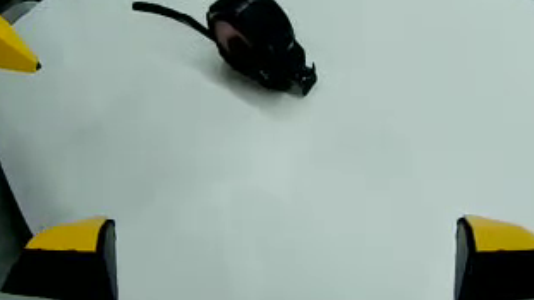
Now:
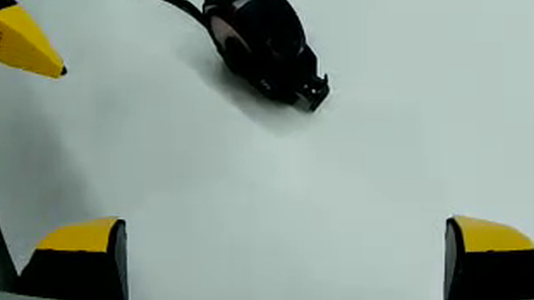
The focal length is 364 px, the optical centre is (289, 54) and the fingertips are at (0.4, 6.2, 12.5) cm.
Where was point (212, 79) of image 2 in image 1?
[214, 76]
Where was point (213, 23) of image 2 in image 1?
[217, 26]
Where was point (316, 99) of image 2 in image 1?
[306, 84]
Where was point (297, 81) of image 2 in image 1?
[290, 71]
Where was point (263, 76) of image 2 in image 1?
[261, 67]
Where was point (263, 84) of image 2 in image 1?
[261, 75]
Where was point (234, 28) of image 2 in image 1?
[236, 28]
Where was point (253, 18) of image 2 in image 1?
[251, 20]
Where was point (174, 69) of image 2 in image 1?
[178, 72]
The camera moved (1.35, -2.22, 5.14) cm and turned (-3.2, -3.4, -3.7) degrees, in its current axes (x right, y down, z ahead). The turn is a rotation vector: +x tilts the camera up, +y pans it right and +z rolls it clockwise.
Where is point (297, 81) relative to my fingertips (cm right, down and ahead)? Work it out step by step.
Match in image 1: (290, 71)
Lens distortion: small
Without the rotation = (290, 71) rotated by (3.2, 3.4, 3.7) degrees = (311, 51)
Shift in y = 51 - 81 = -30 px
Pixels from centre = 51 - 54 = -3 px
Depth = (focal length * move down - pixels from centre * move ahead) / shift = (364 * (-2.22) - (-3) * 5.14) / (-30) = (-808.08 - (-15.42)) / (-30) = -792.66 / (-30) = 26.4 cm
Right of the camera = (x - centre x) * depth / focal length = (297 - 289) * 26.4 / 364 = 0.6 cm
Down from the camera = (y - centre y) * depth / focal length = (81 - 54) * 26.4 / 364 = 2.0 cm
Offset = (right, down, depth) - fingertips = (0.6, 2.0, 26.4) - (0.4, 6.2, 12.5) = (0.2, -4.2, 13.9) cm
Between the fingers? no
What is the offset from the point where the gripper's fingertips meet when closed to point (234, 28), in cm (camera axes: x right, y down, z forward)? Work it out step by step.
Match in image 1: (236, 28)
Lens distortion: small
Without the rotation = (236, 28) rotated by (3.2, 3.4, 3.7) degrees = (260, 5)
Shift in x = 260 - 234 = 26 px
Pixels from centre = 260 - 289 = -29 px
Depth = (focal length * move right - pixels from centre * move ahead) / shift = (364 * 1.35 - (-29) * 5.14) / 26 = (491.4 - (-149.06)) / 26 = 640.46 / 26 = 24.6 cm
Right of the camera = (x - centre x) * depth / focal length = (234 - 289) * 24.6 / 364 = -3.7 cm
Down from the camera = (y - centre y) * depth / focal length = (28 - 54) * 24.6 / 364 = -1.8 cm
Offset = (right, down, depth) - fingertips = (-3.7, -1.8, 24.6) - (0.4, 6.2, 12.5) = (-4.1, -8.0, 12.1) cm
Between the fingers? no
